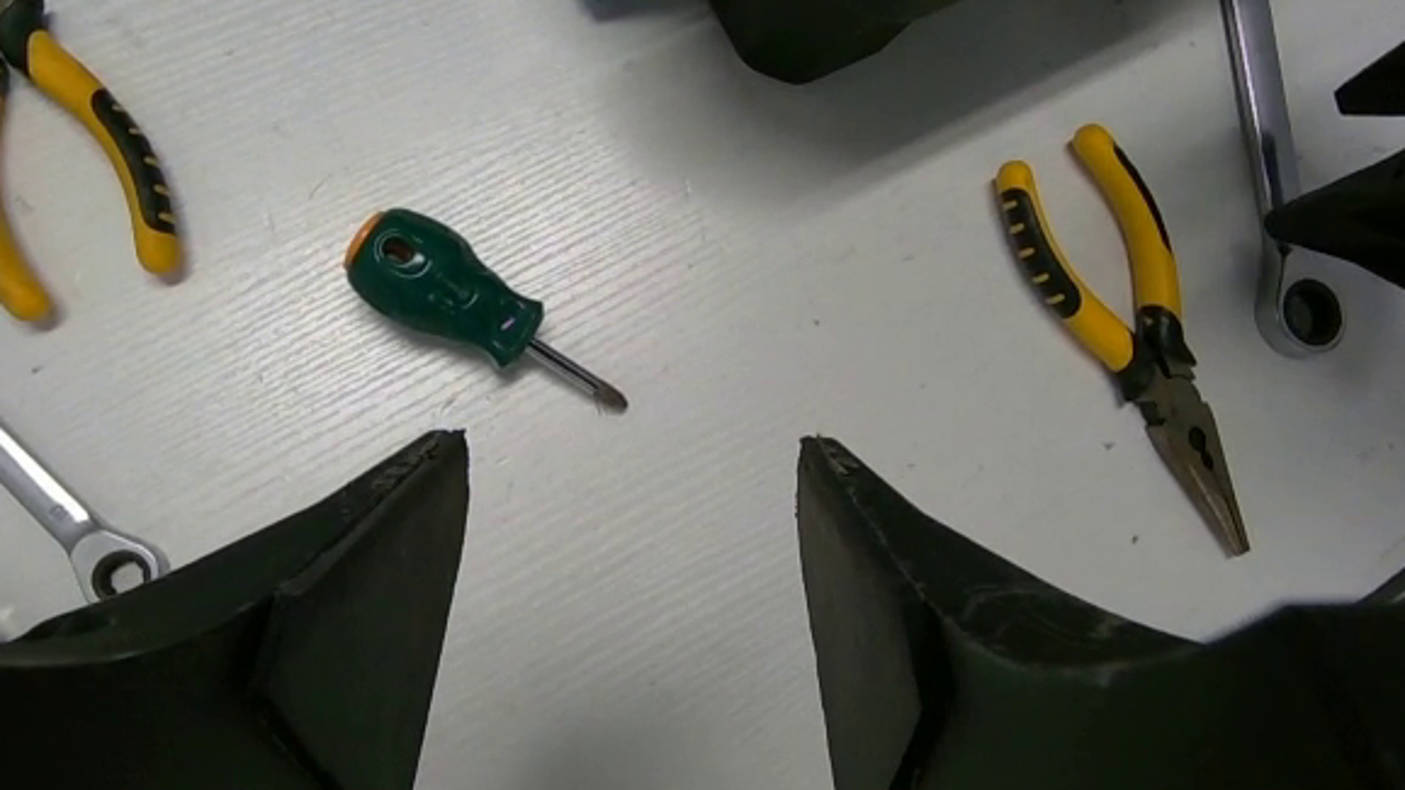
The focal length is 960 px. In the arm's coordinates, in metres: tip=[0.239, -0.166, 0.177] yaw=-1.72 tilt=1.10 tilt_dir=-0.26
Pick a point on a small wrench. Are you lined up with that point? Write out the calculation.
Small wrench: at (105, 557)
Spot straight below the gripper: (541, 501)
Offset right in the picture ≈ -0.128 m
Offset up in the picture ≈ -0.018 m
Picture right, in the arm's axes = (cos(yaw), sin(yaw)) = (cos(-1.72), sin(-1.72)) = (-0.149, -0.989)
Picture up, in the arm's axes = (-sin(yaw), cos(yaw)) = (0.989, -0.149)
Move = offset right × picture right + offset up × picture up = -0.128 × (-0.149, -0.989) + (-0.018) × (0.989, -0.149) = (0.001, 0.129) m
Target = tip + move = (0.239, -0.166) + (0.001, 0.129) = (0.240, -0.037) m
Length of the move = √(0.001² + 0.129²) = 0.129 m
Lined up (within 0.02 m)? 0.129 ≥ 0.02, so no
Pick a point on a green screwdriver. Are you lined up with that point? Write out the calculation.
Green screwdriver: at (414, 268)
Spot straight below the gripper: (541, 501)
Offset right in the picture ≈ -0.041 m
Offset up in the picture ≈ 0.067 m
Picture right, in the arm's axes = (cos(yaw), sin(yaw)) = (cos(-1.72), sin(-1.72)) = (-0.149, -0.989)
Picture up, in the arm's axes = (-sin(yaw), cos(yaw)) = (0.989, -0.149)
Move = offset right × picture right + offset up × picture up = -0.041 × (-0.149, -0.989) + 0.067 × (0.989, -0.149) = (0.072, 0.031) m
Target = tip + move = (0.239, -0.166) + (0.072, 0.031) = (0.311, -0.135) m
Length of the move = √(0.072² + 0.031²) = 0.078 m
Lined up (within 0.02 m)? 0.078 ≥ 0.02, so no
